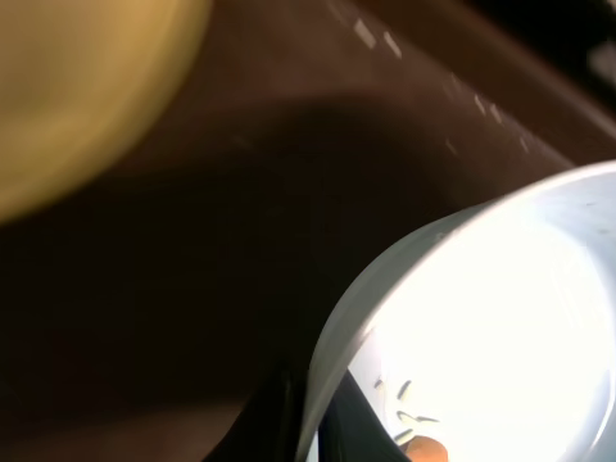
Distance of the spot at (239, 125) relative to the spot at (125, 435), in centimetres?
10.4
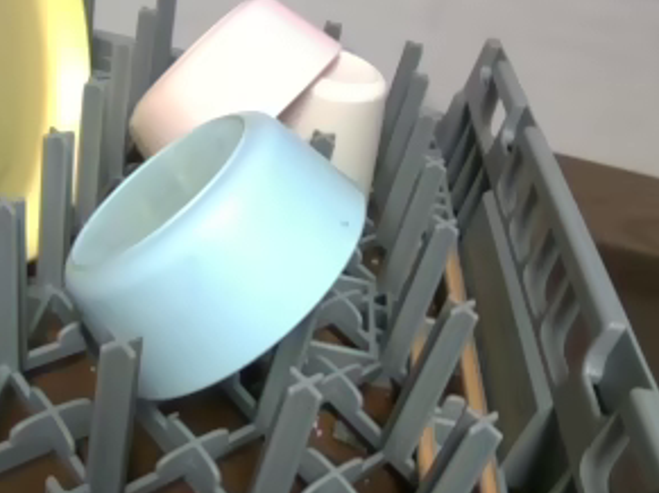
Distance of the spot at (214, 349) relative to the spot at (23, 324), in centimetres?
8.9
